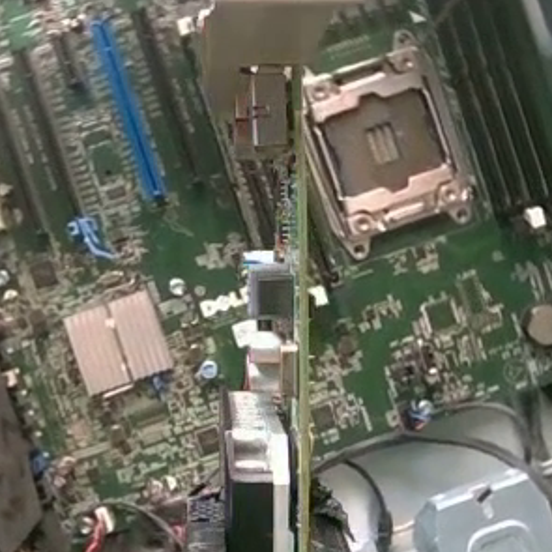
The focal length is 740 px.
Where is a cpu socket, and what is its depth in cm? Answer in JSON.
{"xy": [388, 158], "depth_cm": 37.1}
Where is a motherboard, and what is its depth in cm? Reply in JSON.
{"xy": [105, 223], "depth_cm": 37.0}
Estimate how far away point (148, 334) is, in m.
0.364
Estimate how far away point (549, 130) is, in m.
0.373
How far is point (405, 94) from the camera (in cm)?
37.1
